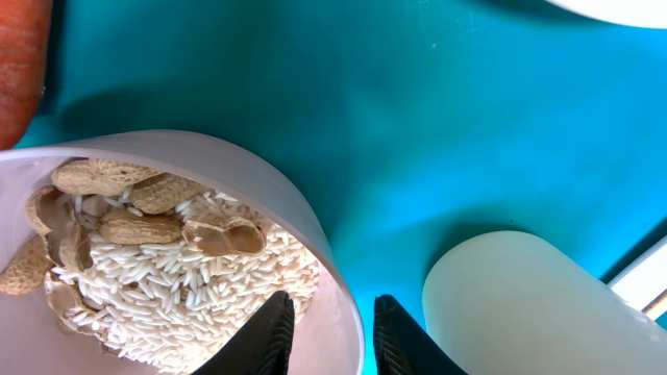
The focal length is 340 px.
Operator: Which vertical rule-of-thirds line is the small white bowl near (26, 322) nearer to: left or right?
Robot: left
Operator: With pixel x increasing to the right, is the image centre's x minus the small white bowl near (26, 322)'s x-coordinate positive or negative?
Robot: positive
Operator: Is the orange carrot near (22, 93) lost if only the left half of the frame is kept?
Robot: no
